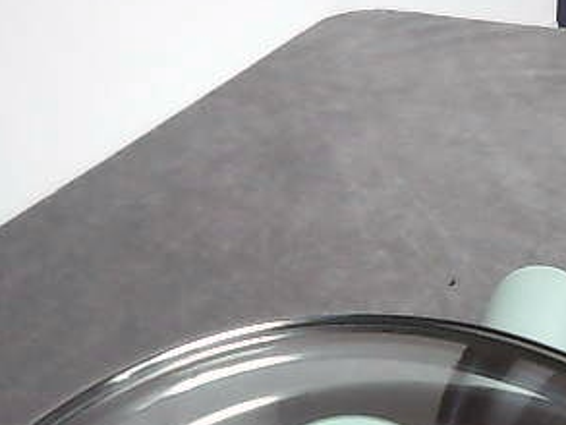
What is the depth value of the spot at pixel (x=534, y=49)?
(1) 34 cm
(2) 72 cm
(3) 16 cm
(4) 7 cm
2
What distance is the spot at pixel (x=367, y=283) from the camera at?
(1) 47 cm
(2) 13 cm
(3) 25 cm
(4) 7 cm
1
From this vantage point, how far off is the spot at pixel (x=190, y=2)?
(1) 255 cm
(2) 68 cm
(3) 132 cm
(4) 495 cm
2
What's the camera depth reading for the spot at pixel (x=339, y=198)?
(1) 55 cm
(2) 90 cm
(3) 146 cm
1
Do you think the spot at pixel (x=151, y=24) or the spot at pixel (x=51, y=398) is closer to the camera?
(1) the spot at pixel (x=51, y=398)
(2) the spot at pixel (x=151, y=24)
1
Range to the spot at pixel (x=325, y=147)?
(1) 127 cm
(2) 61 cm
2
